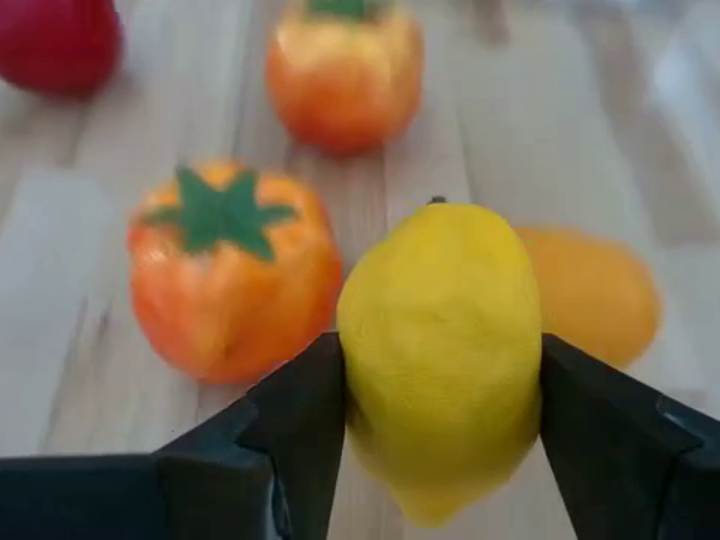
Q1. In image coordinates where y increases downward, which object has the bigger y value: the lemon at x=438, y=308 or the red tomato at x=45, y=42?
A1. the lemon

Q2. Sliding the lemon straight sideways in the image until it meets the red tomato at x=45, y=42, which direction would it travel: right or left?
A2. left

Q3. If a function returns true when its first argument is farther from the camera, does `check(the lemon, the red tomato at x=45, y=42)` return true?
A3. no

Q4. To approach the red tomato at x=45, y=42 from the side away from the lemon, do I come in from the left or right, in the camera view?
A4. left

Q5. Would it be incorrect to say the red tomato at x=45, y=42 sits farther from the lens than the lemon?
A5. no

